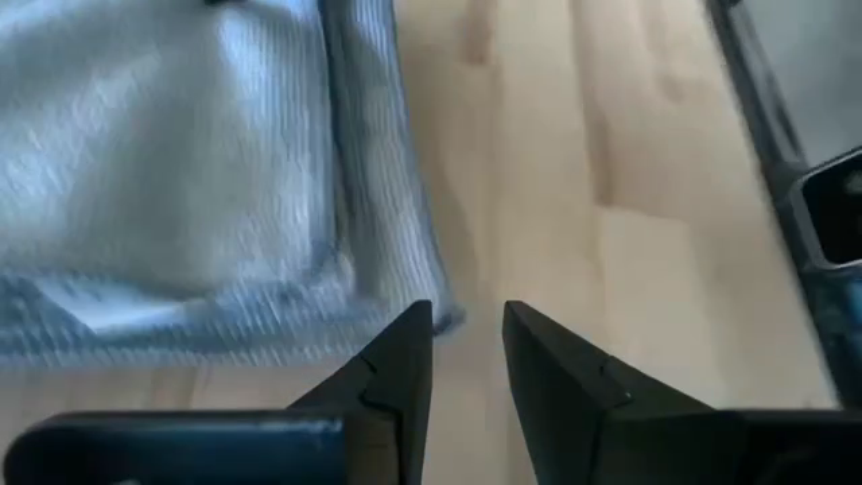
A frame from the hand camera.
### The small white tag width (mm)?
Roughly 11 mm.

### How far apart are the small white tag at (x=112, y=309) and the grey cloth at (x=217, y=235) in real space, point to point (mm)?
It's about 30 mm.

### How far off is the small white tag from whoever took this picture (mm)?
Its depth is about 105 mm.

